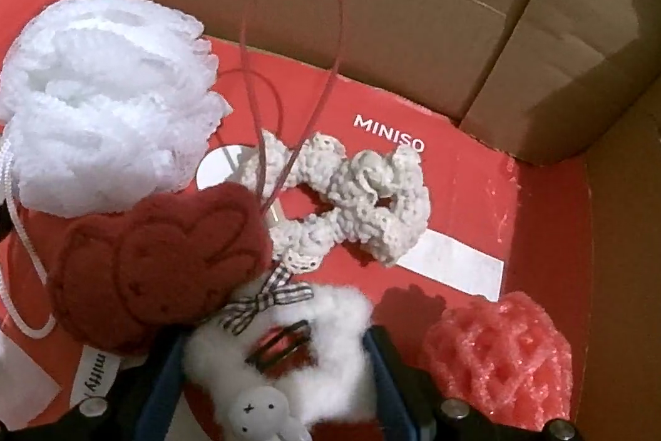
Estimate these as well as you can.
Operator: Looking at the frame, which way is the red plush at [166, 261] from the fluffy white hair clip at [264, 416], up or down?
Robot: up
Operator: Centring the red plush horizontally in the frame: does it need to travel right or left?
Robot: right
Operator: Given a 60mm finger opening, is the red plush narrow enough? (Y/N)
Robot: Y
